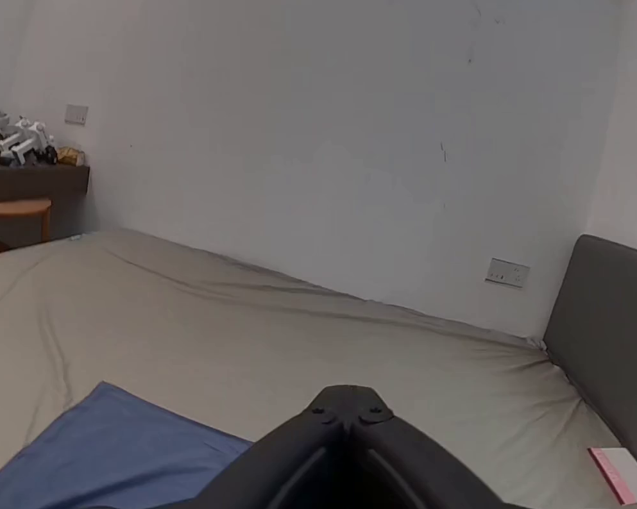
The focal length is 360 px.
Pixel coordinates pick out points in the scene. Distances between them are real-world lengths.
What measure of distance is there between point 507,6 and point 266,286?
1.502 m

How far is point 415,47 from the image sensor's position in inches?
48.69

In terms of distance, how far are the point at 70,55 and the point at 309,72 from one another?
1401 millimetres

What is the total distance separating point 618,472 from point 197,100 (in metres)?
1.932

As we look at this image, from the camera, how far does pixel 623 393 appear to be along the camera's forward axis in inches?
28.90

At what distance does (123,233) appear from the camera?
153.3 cm

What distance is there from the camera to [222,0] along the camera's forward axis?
1326mm

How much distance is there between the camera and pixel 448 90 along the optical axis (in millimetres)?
1250

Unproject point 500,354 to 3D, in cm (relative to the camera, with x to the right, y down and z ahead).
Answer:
(64.9, 37.3, 117.8)

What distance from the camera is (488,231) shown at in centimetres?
132.8

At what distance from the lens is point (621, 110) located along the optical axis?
1.040 meters

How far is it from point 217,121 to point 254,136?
7.35 inches

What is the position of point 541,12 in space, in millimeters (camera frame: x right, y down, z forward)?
(908, -1008, 1092)

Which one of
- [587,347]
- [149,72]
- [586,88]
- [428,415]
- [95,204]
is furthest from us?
[95,204]

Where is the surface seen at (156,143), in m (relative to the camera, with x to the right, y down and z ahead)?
(-0.744, -0.494, 1.510)

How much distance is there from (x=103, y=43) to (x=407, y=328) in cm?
197.5

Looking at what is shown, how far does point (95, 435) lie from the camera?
503 millimetres

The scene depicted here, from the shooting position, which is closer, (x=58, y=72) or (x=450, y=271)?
(x=450, y=271)

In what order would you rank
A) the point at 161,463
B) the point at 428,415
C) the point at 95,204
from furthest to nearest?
the point at 95,204 → the point at 428,415 → the point at 161,463

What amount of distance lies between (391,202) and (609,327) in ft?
2.997

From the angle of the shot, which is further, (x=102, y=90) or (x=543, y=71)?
(x=102, y=90)

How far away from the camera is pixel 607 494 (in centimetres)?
50.8

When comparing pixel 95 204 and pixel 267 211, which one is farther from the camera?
pixel 95 204
